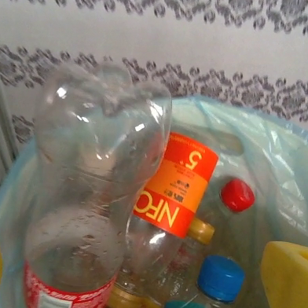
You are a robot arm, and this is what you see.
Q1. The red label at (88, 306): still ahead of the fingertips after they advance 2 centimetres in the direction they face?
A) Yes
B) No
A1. A

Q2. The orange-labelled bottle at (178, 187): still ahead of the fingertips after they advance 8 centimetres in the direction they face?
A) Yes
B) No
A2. A

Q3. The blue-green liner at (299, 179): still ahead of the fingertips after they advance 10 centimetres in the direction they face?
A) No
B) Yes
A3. B

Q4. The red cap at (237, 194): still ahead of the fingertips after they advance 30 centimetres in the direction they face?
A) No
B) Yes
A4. A

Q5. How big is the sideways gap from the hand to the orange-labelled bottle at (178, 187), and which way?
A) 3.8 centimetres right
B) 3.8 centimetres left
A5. A

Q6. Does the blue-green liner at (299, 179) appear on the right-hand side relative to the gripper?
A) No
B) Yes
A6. B

